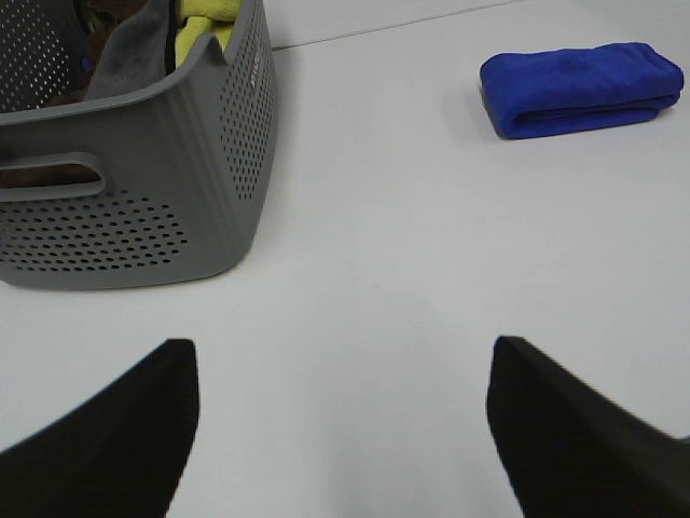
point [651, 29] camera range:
64.0 centimetres.
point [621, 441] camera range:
7.7 centimetres.
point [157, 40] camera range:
47.9 centimetres.
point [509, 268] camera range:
43.7 centimetres.
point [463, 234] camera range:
46.5 centimetres.
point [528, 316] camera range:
40.6 centimetres.
